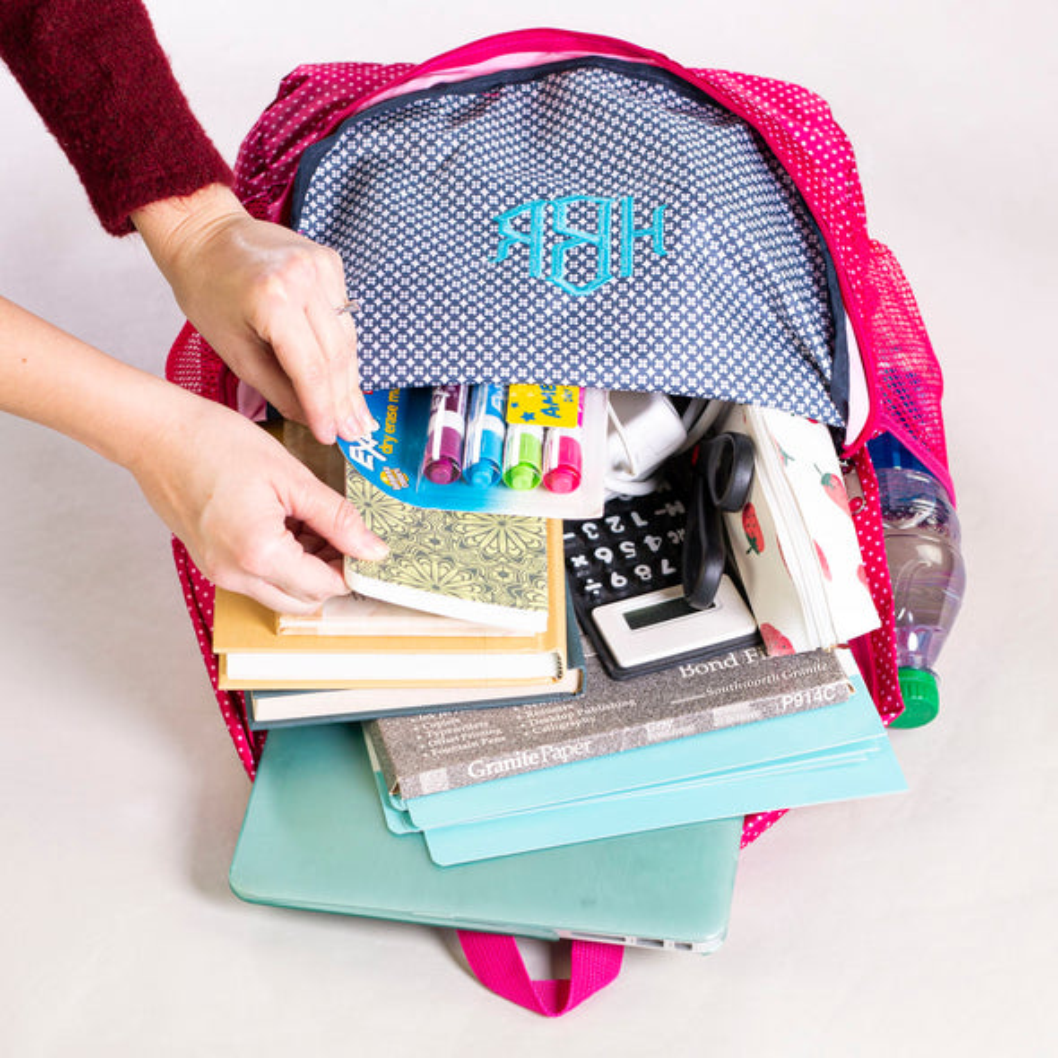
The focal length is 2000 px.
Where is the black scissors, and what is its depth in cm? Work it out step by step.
Position in the image: (707, 506)
Edge pixels: (694, 607), (730, 433)
Apparent size = sqrt((730 - 694)^2 + (607 - 433)^2) = 178 px
Physical size ≈ 10.0 cm
Distance = focal length * physical size / apparent size = 2000 * 10.0 / 178 = 112.4 cm
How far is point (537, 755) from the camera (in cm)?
110.0
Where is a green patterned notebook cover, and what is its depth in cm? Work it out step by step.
Position in the image: (452, 560)
Edge pixels: (346, 495), (546, 590)
Apparent size = sqrt((546 - 346)^2 + (590 - 495)^2) = 221 px
Physical size ≈ 11.7 cm
Distance = focal length * physical size / apparent size = 2000 * 11.7 / 221 = 105.9 cm
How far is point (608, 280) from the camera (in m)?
1.125
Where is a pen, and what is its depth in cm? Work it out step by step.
Position in the image: (563, 454)
Edge pixels: (556, 492), (580, 390)
Apparent size = sqrt((580 - 556)^2 + (492 - 390)^2) = 105 px
Physical size ≈ 5.7 cm
Distance = focal length * physical size / apparent size = 2000 * 5.7 / 105 = 108.6 cm
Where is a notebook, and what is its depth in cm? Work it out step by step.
Position in the image: (506, 893)
Edge pixels: (244, 822), (728, 908)
Apparent size = sqrt((728 - 244)^2 + (908 - 822)^2) = 492 px
Physical size ≈ 26.8 cm
Distance = focal length * physical size / apparent size = 2000 * 26.8 / 492 = 108.9 cm
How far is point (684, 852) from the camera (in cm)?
109.4
